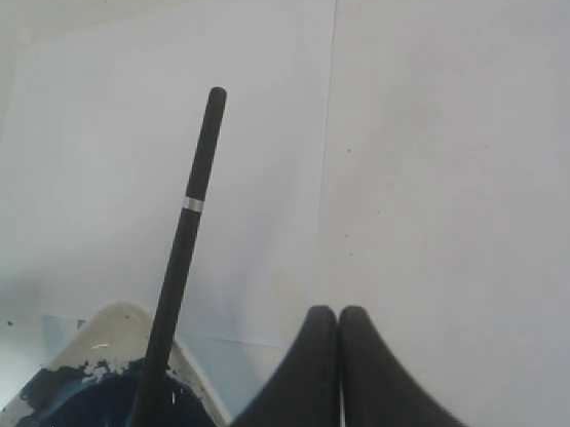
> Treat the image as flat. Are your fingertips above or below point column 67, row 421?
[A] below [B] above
[B] above
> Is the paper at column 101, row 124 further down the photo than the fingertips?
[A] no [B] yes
[A] no
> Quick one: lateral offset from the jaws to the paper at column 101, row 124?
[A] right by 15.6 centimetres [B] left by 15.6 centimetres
[B] left by 15.6 centimetres
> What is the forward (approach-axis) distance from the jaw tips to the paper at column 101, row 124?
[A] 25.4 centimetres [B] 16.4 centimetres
[A] 25.4 centimetres
